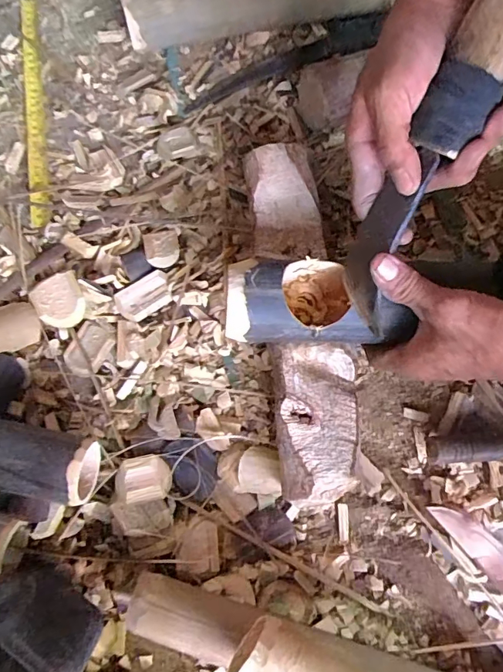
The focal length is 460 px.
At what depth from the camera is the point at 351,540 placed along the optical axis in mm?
429

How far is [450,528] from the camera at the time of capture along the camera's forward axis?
1.387 ft

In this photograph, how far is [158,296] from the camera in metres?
0.466

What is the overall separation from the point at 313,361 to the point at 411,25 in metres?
0.253

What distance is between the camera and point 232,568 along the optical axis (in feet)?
1.388

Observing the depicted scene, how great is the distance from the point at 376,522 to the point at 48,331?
14.59 inches

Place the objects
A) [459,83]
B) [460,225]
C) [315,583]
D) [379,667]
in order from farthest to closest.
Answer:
[460,225], [315,583], [379,667], [459,83]

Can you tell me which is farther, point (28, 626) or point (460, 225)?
point (460, 225)

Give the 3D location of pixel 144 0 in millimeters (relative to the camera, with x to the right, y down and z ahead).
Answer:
(-112, -351, 482)

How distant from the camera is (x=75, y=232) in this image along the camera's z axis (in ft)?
1.587

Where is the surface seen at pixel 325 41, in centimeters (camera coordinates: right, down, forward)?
(8.4, -33.6, 52.4)

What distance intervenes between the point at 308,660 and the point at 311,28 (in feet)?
2.045

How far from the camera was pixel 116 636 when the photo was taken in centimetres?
40.9

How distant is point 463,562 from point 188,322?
34.0 centimetres

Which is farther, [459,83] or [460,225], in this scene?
[460,225]

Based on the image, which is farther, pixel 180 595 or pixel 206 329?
pixel 206 329

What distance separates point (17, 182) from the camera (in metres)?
0.504

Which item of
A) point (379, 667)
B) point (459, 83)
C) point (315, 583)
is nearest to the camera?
point (459, 83)

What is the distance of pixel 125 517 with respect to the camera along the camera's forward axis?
1.377 ft

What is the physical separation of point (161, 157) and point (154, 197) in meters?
0.050

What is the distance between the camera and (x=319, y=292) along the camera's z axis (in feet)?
1.343

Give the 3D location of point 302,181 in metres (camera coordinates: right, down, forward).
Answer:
(0.048, -0.146, 0.437)

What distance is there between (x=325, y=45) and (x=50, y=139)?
329mm
